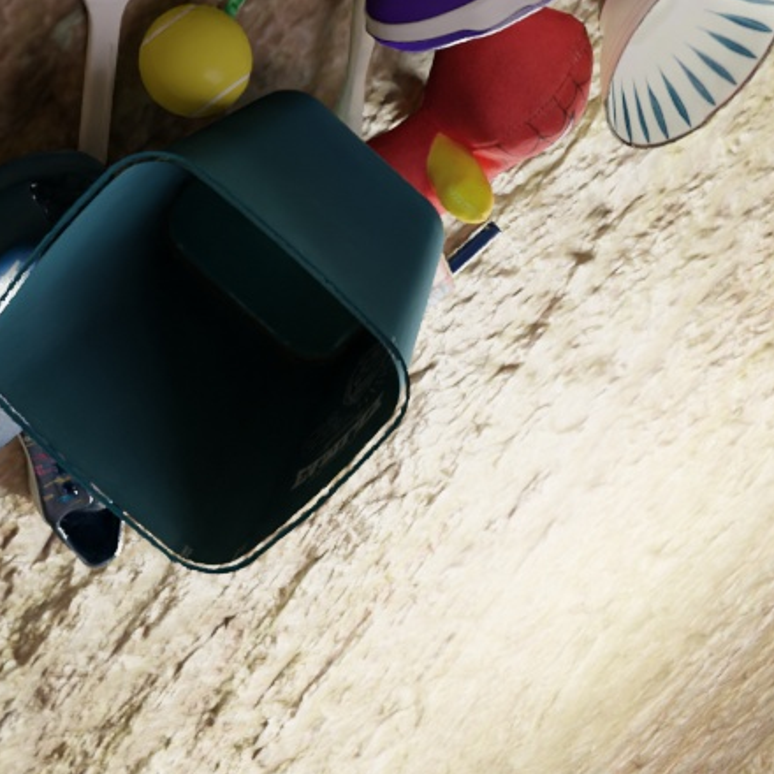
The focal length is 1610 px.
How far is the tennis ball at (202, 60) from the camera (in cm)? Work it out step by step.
Endpoints: (137, 60), (253, 60)
True size ≈ 6.7 cm
Size in pixels = 253 - 137 = 116 px
Distance = focal length · true size / size in pixels = 1610 · 6.7 / 116 = 93.0 cm
